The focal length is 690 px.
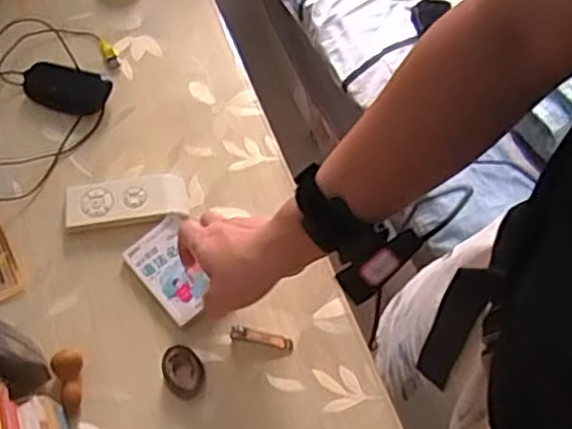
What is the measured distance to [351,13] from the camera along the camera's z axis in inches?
46.82

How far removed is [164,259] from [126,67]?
0.913ft

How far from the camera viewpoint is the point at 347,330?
66.3cm

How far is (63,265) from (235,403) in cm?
23.0

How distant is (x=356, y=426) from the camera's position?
2.014 ft

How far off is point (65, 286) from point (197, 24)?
384mm

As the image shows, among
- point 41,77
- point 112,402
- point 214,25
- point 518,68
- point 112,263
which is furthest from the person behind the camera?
point 214,25

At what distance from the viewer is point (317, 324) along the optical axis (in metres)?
0.664

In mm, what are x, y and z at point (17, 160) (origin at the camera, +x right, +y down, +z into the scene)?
(-300, -61, 743)

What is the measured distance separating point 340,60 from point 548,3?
786mm

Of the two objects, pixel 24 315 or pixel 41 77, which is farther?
pixel 41 77

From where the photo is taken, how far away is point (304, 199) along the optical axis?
51.4 cm

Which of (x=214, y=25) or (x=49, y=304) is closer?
(x=49, y=304)

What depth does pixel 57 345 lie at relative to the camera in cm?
64.6

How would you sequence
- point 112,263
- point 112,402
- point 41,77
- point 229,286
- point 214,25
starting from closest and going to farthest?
point 229,286
point 112,402
point 112,263
point 41,77
point 214,25

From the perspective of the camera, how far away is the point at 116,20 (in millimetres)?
876

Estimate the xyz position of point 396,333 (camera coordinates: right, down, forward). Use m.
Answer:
(0.121, 0.132, 0.782)

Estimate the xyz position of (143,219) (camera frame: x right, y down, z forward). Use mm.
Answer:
(-149, 5, 705)

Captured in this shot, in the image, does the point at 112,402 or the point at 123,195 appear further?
the point at 123,195

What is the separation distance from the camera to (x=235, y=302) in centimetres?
55.3

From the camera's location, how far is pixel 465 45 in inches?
17.01

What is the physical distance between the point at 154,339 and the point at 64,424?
111 mm

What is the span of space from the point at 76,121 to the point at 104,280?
0.205 m
